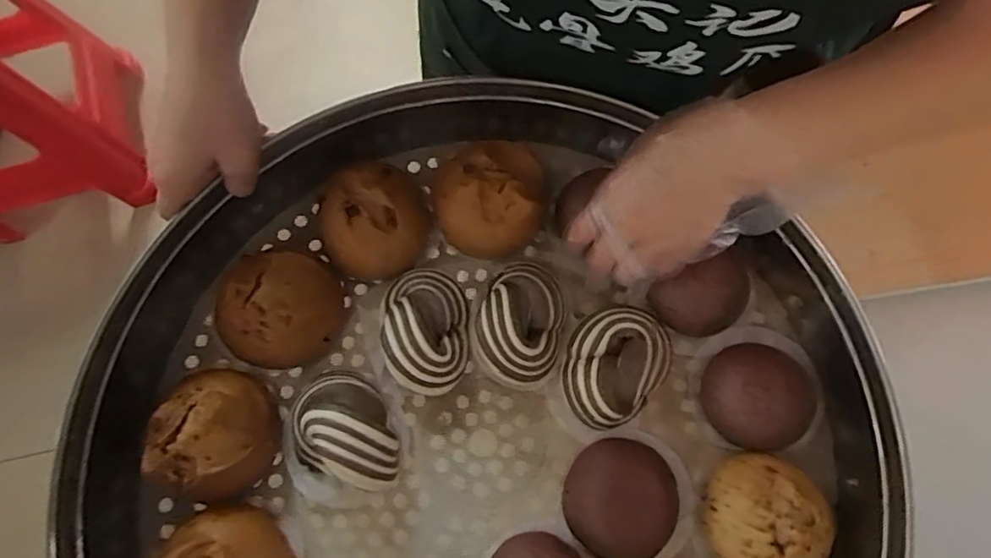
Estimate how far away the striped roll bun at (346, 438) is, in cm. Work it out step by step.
Endpoints: (348, 371), (348, 484)
Real size ≈ 8.1 cm
Apparent size = 484 - 371 = 113 px
Focal length ≈ 590 px
Distance = focal length · real size / apparent size = 590 · 8.1 / 113 = 42.3 cm
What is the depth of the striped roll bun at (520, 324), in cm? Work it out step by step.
Endpoints: (520, 261), (520, 389)
Real size ≈ 9.5 cm
Apparent size = 389 - 261 = 128 px
Distance = focal length · real size / apparent size = 590 · 9.5 / 128 = 43.8 cm
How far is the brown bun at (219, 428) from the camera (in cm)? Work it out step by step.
Endpoints: (145, 435), (281, 435)
Real size ≈ 9.5 cm
Apparent size = 281 - 145 = 136 px
Distance = focal length · real size / apparent size = 590 · 9.5 / 136 = 41.2 cm
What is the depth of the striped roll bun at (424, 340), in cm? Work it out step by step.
Endpoints: (424, 268), (424, 395)
Real size ≈ 9.4 cm
Apparent size = 395 - 268 = 127 px
Distance = focal length · real size / apparent size = 590 · 9.4 / 127 = 43.7 cm
